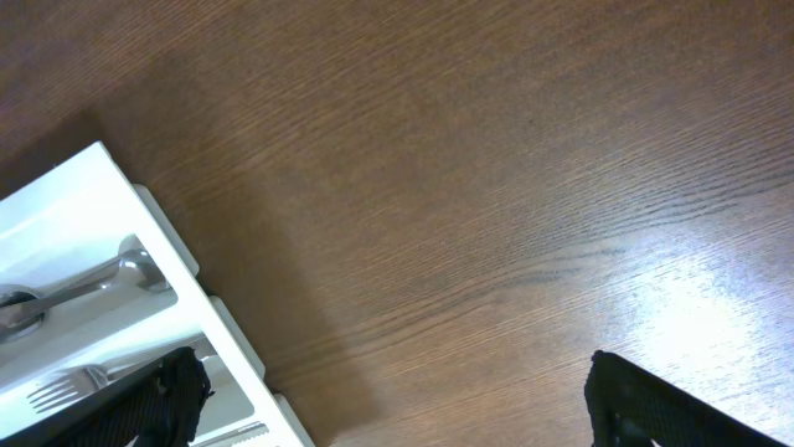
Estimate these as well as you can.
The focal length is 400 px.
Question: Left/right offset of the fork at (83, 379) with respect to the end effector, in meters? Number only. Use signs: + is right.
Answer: -0.298

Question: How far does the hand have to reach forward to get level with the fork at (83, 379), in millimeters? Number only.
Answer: 210

